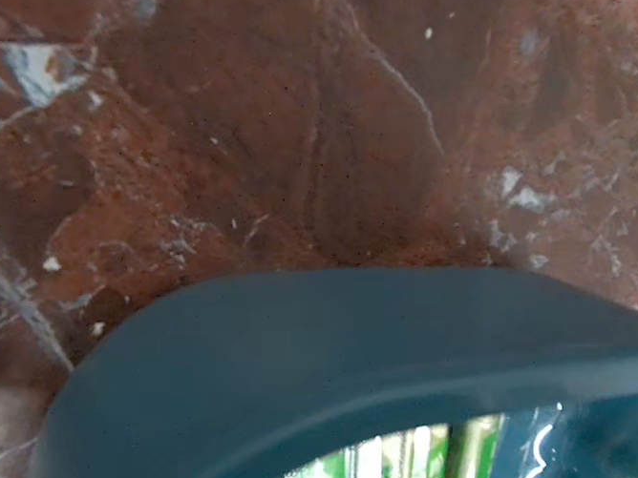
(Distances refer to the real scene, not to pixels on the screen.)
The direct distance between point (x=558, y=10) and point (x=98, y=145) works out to 106 mm.
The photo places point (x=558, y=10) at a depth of 149 mm.
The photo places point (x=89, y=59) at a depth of 109 mm.
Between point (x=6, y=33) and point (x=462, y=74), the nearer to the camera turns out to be point (x=6, y=33).
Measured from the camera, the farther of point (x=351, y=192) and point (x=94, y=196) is point (x=351, y=192).
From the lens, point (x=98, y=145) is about 114 mm away.
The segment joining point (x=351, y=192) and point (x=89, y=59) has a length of 60 mm.
